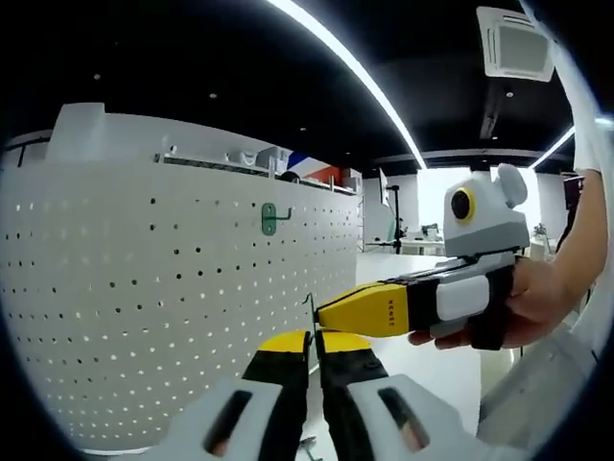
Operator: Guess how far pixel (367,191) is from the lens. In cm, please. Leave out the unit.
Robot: 523.9
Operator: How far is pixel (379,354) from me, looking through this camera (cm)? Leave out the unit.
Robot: 40.3
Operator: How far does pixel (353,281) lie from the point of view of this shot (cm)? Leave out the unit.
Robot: 48.0
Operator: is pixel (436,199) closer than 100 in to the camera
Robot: no
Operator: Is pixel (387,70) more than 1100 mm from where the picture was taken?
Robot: yes
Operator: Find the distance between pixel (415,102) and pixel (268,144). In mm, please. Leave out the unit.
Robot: 2607
